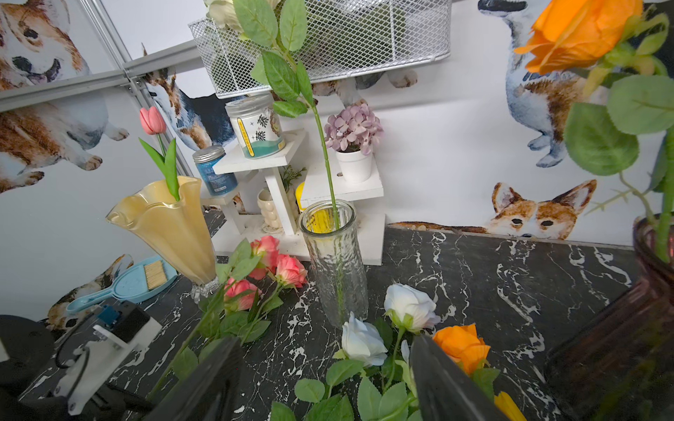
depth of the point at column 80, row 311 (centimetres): 52
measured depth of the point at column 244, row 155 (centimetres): 45
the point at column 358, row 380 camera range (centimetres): 33
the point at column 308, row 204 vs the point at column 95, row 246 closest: point at column 308, row 204
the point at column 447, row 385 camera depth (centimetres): 7
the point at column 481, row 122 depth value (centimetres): 42
